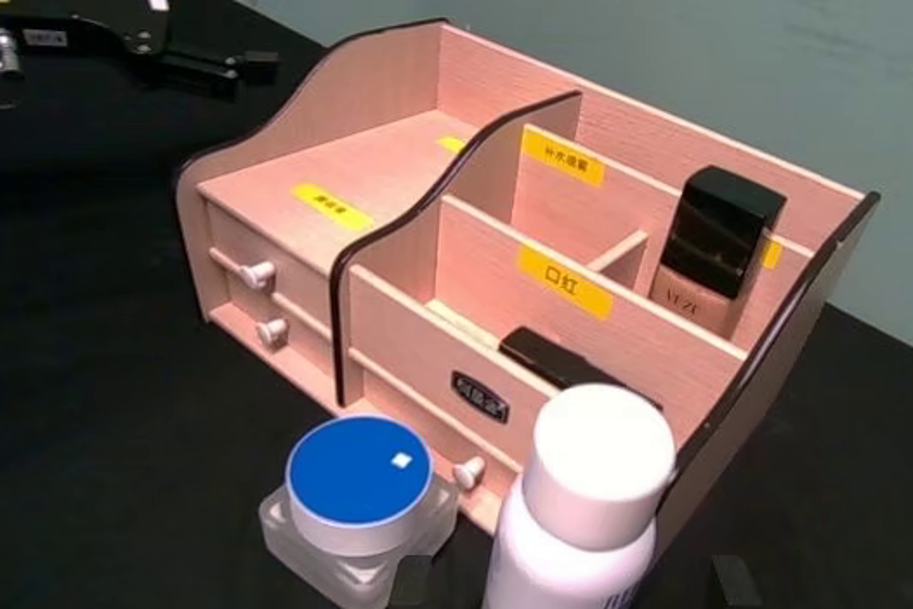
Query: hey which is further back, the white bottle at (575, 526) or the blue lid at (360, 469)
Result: It would be the blue lid.
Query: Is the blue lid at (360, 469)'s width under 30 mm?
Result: no
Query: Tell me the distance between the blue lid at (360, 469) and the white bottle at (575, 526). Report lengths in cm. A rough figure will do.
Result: Best guess: 12 cm.
